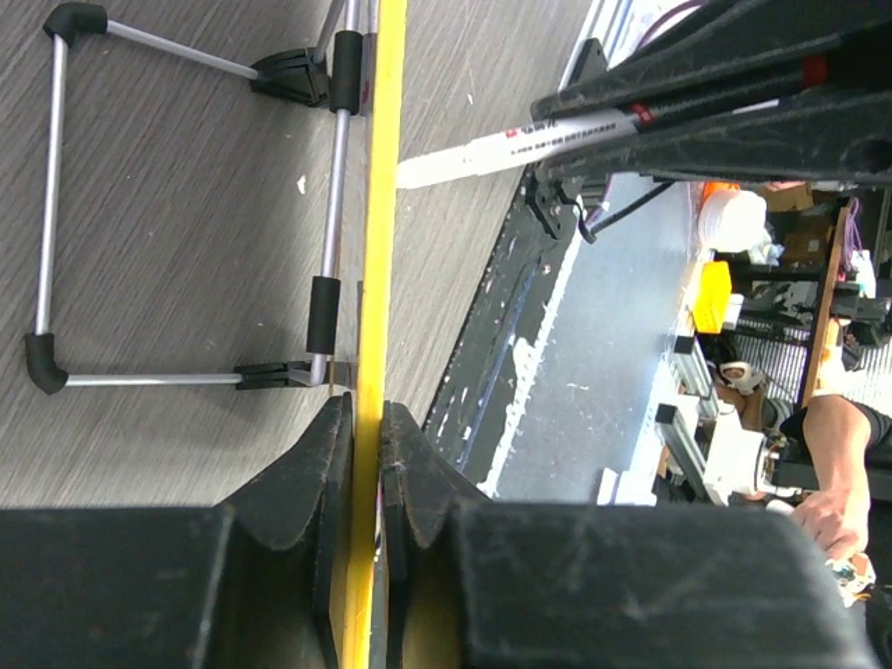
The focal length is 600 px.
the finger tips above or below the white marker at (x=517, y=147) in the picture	below
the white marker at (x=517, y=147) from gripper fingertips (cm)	9
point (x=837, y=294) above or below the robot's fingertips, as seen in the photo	above
